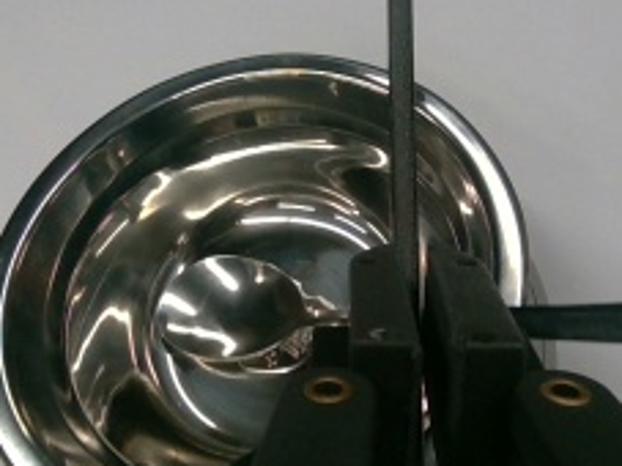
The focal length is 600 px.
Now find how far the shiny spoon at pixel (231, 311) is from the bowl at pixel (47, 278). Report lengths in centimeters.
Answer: 5.2 centimeters
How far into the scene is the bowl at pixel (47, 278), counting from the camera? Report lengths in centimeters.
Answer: 16.7 centimeters
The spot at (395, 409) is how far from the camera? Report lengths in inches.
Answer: 3.0 inches
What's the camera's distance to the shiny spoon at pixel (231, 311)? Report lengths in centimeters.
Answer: 18.7 centimeters
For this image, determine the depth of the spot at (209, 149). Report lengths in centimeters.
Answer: 19.2 centimeters
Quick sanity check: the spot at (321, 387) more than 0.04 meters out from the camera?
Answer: Yes
